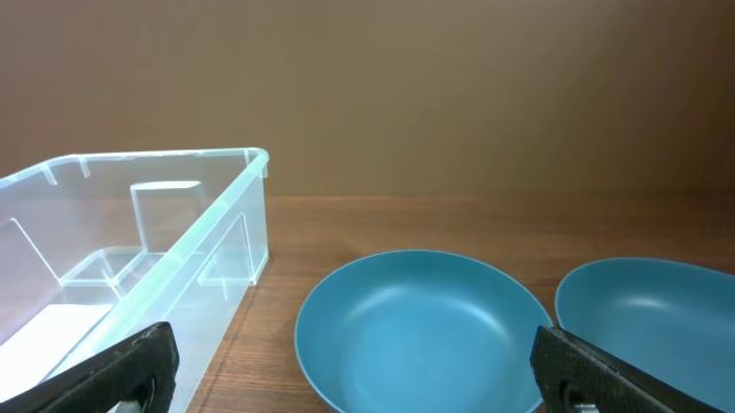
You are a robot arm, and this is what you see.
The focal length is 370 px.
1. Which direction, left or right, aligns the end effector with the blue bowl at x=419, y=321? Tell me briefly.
The answer is right.
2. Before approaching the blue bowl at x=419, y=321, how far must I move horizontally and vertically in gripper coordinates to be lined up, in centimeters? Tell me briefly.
Move the gripper 5cm right and 18cm down.
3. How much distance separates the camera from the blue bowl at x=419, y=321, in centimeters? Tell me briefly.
About 36cm.
